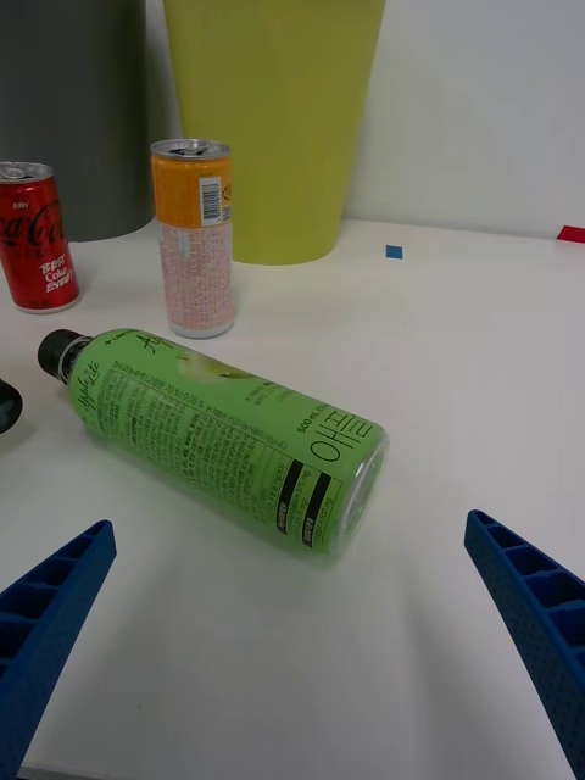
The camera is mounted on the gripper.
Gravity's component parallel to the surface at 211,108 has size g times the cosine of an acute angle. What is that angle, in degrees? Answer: approx. 6°
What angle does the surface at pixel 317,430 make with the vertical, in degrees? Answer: approx. 80°
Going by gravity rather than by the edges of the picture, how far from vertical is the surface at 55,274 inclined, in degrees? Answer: approx. 1°
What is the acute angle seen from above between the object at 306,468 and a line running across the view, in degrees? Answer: approx. 30°
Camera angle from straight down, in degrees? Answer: approx. 52°
